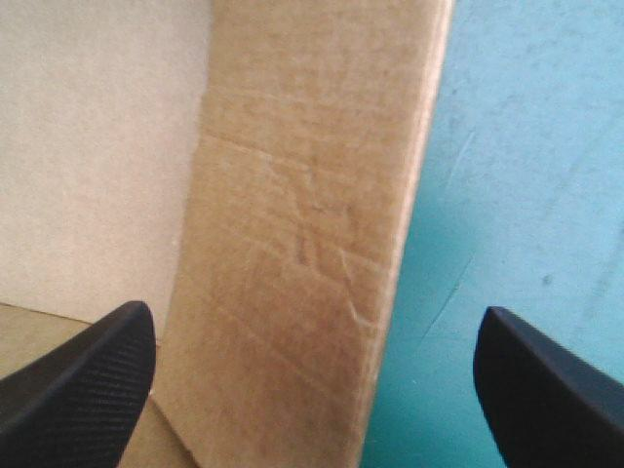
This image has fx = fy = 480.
Which is the more faraway one, the surface at column 34, row 366 or the surface at column 167, row 190? Reply in plain English. Between the surface at column 34, row 366 and the surface at column 167, row 190, the object deeper in the scene is the surface at column 167, row 190.
how far is the surface at column 138, row 355 from the surface at column 34, row 366 in real life
Reply in plain English. From the surface at column 34, row 366 to the surface at column 138, row 355 it is 0.026 meters.
Tell me how far it is between the surface at column 167, row 190 and the surface at column 618, row 216. Reply in plain English. The distance from the surface at column 167, row 190 to the surface at column 618, row 216 is 0.191 meters.
Pick the farther one: the surface at column 138, row 355 or the surface at column 170, row 210. Reply in plain English. In terms of distance to the camera, between the surface at column 138, row 355 and the surface at column 170, row 210 the larger belongs to the surface at column 170, row 210.
What is the direct line distance between the surface at column 621, row 27 and the surface at column 136, row 399? Reply in plain English. The surface at column 136, row 399 lies at a distance from the surface at column 621, row 27 of about 0.205 meters.
Estimate depth: the surface at column 618, row 216. Reply in plain English. The surface at column 618, row 216 lies at roughly 0.194 meters from the camera.
How far is the surface at column 136, row 399 from me, looking through this camera? Reply in plain English. The camera sees the surface at column 136, row 399 at a depth of 0.111 meters.
Let me know the depth of the surface at column 621, row 27. Reply in plain English. Measured from the camera, the surface at column 621, row 27 is 0.182 meters away.
